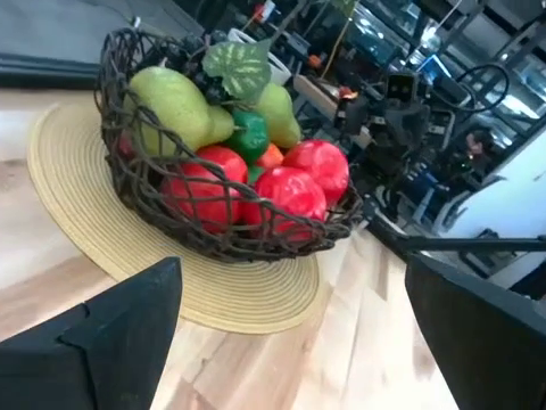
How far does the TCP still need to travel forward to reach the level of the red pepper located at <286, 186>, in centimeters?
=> 22.9
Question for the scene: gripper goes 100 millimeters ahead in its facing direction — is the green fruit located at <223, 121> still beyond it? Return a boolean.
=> True
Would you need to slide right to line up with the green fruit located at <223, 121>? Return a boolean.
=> False
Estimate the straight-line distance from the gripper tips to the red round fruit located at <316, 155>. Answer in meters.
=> 0.320
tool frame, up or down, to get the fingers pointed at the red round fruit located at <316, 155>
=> down
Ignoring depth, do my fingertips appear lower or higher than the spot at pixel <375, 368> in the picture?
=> Higher
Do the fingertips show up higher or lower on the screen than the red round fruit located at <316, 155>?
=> Lower
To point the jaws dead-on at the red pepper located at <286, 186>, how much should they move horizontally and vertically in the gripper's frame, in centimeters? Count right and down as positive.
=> (1.2, 4.0)
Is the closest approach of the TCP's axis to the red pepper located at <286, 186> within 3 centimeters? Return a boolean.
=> False
